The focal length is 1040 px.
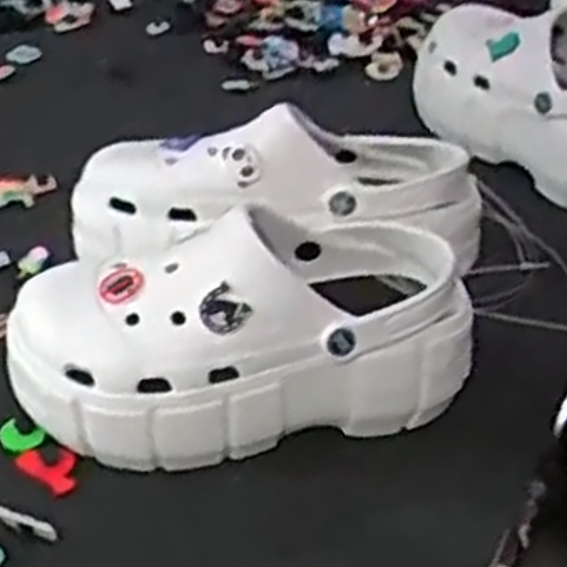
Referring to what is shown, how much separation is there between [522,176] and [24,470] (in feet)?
1.589

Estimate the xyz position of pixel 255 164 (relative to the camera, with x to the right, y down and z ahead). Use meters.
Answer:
(-0.017, -0.071, 0.626)

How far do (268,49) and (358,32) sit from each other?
11.6cm

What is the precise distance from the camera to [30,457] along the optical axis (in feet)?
1.820

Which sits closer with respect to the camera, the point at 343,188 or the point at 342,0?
the point at 343,188

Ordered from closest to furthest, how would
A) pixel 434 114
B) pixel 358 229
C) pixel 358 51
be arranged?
pixel 358 229
pixel 434 114
pixel 358 51

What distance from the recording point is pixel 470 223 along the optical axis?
673mm

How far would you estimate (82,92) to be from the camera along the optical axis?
94.6 cm

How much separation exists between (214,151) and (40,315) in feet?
0.508

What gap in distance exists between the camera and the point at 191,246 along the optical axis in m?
0.544

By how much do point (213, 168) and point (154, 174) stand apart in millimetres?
41

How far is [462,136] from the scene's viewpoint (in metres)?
0.886

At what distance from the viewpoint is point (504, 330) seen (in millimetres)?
604

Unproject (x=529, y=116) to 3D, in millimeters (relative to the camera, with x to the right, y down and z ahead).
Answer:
(192, -130, 818)

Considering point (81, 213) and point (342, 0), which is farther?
point (342, 0)

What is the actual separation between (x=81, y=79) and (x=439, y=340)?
51.1 centimetres

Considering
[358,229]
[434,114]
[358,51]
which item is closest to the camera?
[358,229]

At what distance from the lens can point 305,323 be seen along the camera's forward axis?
538mm

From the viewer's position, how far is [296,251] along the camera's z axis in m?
0.594

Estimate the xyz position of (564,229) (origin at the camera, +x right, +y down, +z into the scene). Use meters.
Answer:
(0.230, -0.044, 0.852)

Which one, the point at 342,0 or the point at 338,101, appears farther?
the point at 342,0

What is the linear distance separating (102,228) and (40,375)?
13.6 cm

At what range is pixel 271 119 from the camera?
2.034 feet
